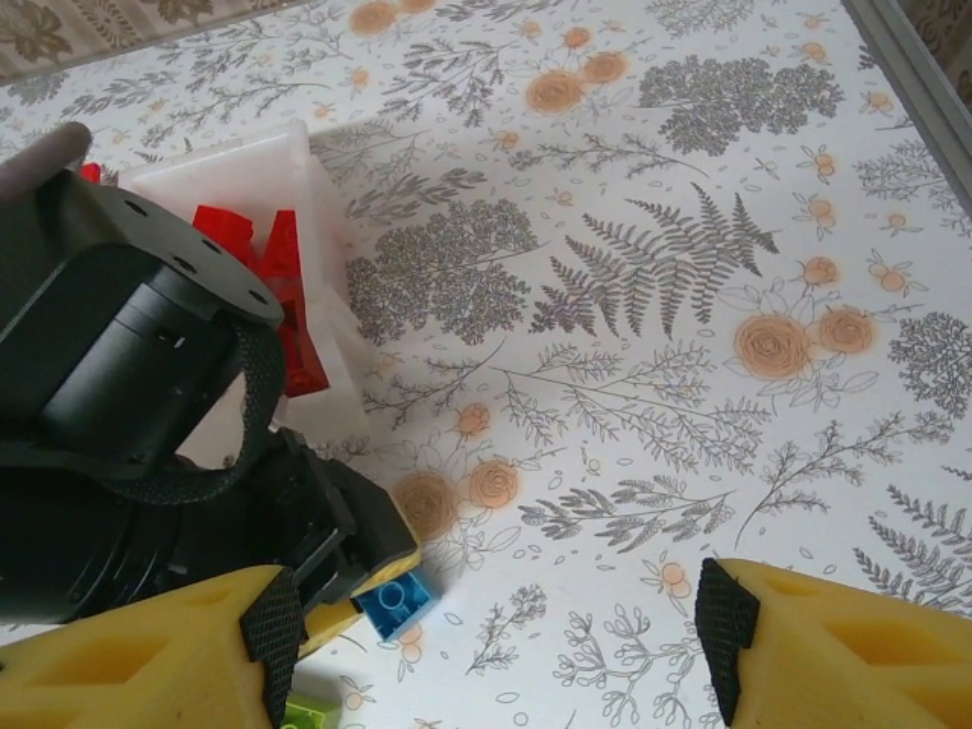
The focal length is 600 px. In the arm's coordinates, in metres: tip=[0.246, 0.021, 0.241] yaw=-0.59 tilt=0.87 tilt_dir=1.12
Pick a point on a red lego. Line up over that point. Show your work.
Red lego: pixel (224, 227)
Going straight down, the gripper lands at: (569, 613)
Gap right in the picture: about -0.193 m
Gap up in the picture: about 0.224 m
Picture right, in the arm's axes = (cos(yaw), sin(yaw)) = (cos(-0.59), sin(-0.59)) = (0.831, -0.556)
Picture up, in the arm's axes = (-sin(yaw), cos(yaw)) = (0.556, 0.831)
Move = gap right * picture right + gap up * picture up = -0.193 * (0.831, -0.556) + 0.224 * (0.556, 0.831) = (-0.036, 0.293) m
Target = tip + move = (0.246, 0.021) + (-0.036, 0.293) = (0.210, 0.314) m
Distance to move = sqrt((-0.036)^2 + 0.293^2) = 0.295 m
Lined up before moving (within 0.02 m)? 0.295 >= 0.02, so no
